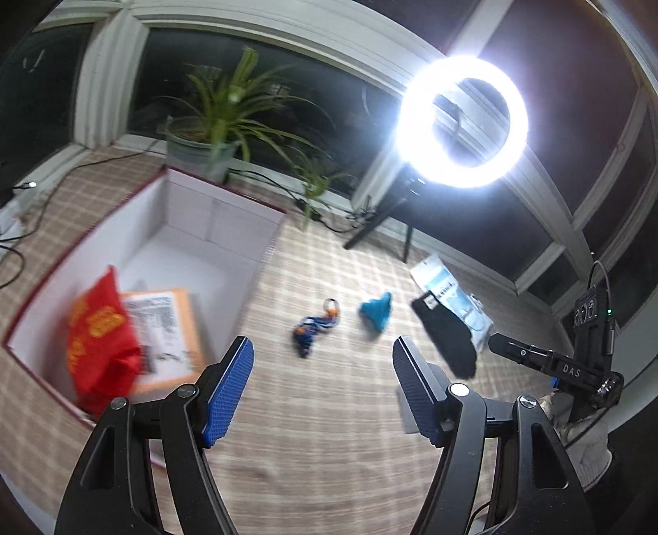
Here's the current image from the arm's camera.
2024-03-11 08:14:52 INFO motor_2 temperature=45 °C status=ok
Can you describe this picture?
Black gripper jaws with blue pads reach over a checked tablecloth holding an open box with packets inside, a potted plant, a lit ring light and a few small items, with dark windows behind.
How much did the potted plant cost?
I can't tell the plant's price from the photo.
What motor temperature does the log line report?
45 °C
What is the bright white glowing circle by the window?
It is a ring light on a stand.
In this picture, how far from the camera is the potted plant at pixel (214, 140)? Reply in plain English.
I'd estimate 11.2 inches.
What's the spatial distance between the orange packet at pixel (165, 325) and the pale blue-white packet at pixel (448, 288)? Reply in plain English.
Around 22.1 inches.
